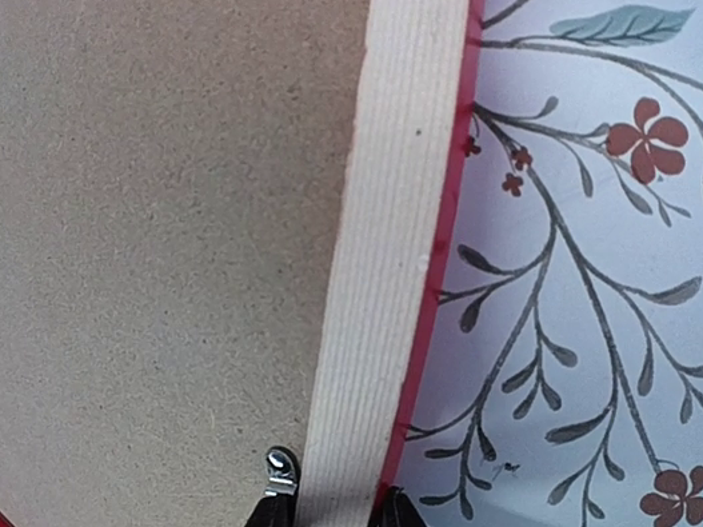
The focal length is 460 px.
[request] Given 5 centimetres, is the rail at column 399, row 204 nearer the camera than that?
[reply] no
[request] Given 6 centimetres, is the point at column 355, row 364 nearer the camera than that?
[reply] no
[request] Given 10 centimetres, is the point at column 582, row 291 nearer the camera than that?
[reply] yes
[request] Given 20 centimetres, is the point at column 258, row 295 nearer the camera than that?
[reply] yes
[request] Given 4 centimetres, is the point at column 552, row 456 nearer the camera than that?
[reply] no
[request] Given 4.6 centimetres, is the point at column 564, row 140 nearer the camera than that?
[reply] no
